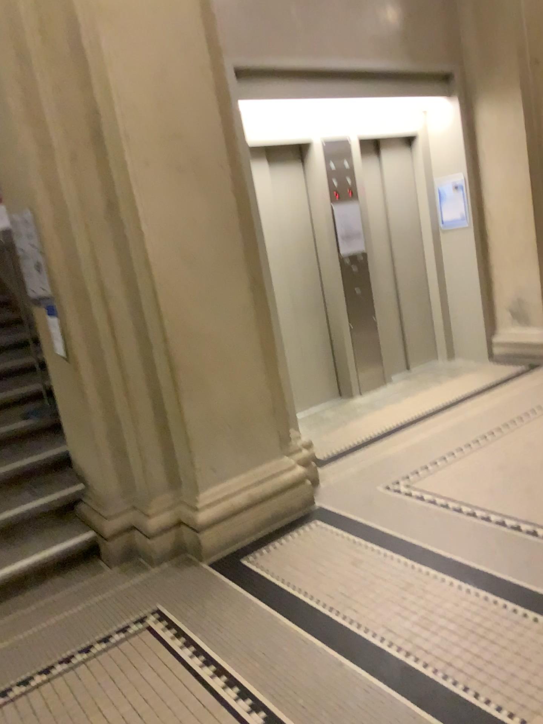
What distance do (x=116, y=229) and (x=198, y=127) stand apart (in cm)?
64

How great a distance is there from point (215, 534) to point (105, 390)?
3.00ft

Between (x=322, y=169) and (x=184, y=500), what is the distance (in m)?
3.12

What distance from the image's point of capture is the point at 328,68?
451 centimetres

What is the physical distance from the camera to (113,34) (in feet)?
8.77

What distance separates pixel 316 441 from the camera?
4234mm

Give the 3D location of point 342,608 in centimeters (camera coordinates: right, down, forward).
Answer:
(28, 100, 234)

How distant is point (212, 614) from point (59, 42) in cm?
259

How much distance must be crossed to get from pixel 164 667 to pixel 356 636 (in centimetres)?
71

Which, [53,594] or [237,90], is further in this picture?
[237,90]

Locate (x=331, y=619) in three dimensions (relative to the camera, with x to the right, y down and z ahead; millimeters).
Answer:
(232, 1013, 2275)

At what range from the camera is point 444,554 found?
2.58 meters

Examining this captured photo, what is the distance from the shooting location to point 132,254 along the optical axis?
2846 millimetres

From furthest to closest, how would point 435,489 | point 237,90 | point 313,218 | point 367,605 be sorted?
1. point 313,218
2. point 237,90
3. point 435,489
4. point 367,605

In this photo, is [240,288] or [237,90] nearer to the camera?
[240,288]

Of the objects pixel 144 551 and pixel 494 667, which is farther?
pixel 144 551

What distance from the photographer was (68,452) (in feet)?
11.5

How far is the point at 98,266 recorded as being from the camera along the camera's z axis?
2875 mm

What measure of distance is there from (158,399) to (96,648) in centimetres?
113

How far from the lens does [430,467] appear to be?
348 cm

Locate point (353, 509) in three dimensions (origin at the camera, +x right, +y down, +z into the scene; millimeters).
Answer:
(441, 820, 3154)

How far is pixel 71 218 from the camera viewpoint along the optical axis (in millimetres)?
2875

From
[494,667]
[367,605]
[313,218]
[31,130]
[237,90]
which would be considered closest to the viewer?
[494,667]
